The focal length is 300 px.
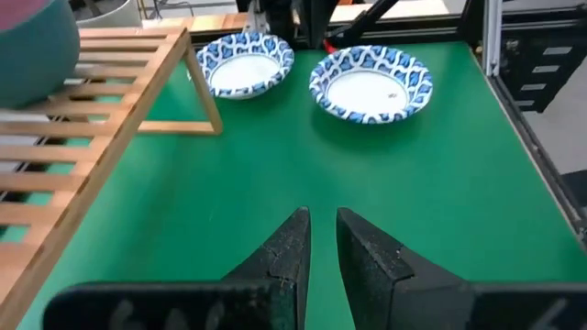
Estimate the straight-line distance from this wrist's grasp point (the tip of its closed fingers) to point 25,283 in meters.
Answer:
0.19

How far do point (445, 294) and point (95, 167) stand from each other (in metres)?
0.25

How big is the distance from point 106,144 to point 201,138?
0.750 ft

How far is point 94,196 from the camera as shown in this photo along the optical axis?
225 mm

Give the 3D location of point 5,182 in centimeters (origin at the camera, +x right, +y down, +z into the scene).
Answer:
(-21.4, 1.1, 21.8)

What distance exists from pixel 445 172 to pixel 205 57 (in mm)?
445

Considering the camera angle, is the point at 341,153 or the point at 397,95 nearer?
the point at 341,153

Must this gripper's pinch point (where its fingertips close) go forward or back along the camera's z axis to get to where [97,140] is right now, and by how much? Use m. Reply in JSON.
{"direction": "forward", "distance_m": 0.130}

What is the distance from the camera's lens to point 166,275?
339 millimetres

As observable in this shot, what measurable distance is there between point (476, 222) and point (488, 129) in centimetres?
16.0

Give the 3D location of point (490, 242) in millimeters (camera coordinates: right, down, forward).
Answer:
(219, 84, 331)

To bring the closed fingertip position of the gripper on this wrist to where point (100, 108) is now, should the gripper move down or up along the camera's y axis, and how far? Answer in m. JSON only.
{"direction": "up", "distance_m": 0.072}

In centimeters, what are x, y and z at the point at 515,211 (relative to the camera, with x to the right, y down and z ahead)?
(26.2, 5.2, 35.0)

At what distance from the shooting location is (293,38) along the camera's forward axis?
1.937 ft

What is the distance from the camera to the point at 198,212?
0.39 m

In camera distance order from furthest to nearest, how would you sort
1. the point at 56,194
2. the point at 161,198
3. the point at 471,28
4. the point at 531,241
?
the point at 471,28 > the point at 161,198 > the point at 531,241 > the point at 56,194

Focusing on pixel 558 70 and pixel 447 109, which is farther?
pixel 558 70

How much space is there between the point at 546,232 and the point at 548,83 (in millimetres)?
462

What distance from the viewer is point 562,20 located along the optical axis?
0.55m

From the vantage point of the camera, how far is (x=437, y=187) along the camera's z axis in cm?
37.9

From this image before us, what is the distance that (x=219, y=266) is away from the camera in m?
0.34

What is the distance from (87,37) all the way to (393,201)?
41.9 centimetres

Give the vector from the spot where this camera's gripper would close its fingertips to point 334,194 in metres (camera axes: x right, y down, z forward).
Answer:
(0.039, 0.016, 0.275)

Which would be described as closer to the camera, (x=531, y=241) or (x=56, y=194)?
(x=56, y=194)

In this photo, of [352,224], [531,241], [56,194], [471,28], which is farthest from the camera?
[471,28]

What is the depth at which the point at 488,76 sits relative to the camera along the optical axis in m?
0.50

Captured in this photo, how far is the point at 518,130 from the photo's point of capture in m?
0.42
